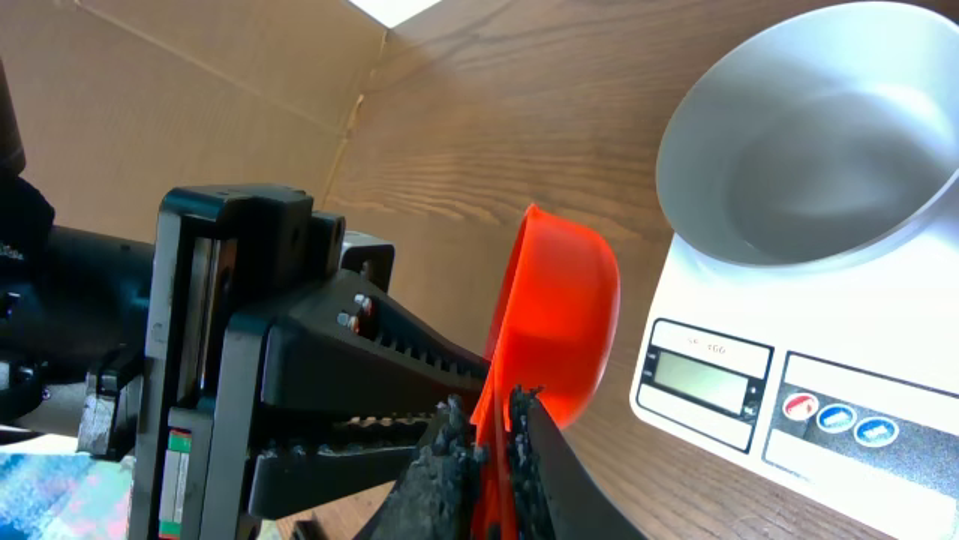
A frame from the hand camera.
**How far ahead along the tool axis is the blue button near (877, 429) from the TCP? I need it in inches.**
3.4 inches in the pointing direction.

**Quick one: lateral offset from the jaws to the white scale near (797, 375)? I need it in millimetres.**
Something like 153 millimetres to the right.

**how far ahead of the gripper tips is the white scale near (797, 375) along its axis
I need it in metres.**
0.117 metres forward.

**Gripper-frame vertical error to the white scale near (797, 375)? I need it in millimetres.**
The up/down move of the end effector in its own frame that lines it up with the white scale near (797, 375) is 71 millimetres down.

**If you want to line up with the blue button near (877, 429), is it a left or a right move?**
Right, judging by the image.

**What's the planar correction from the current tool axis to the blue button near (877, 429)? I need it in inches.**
Move 6.7 inches to the right and 3.0 inches down.

